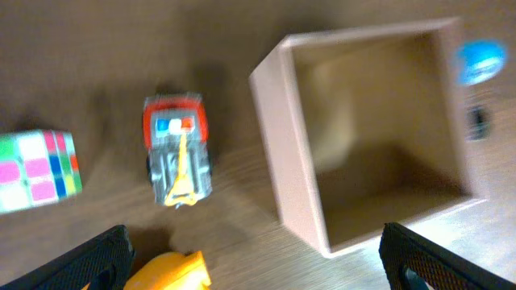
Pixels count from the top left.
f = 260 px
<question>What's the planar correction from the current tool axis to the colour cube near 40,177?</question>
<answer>Shift 177 millimeters to the left and 44 millimeters down.</answer>
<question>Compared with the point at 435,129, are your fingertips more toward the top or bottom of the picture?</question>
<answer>The fingertips are closer to the bottom edge than the point at 435,129.</answer>
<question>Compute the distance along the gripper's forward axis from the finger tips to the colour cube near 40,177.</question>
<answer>About 106 millimeters.</answer>
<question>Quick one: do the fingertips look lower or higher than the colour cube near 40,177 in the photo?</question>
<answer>In the photo, the fingertips appear lower than the colour cube near 40,177.</answer>
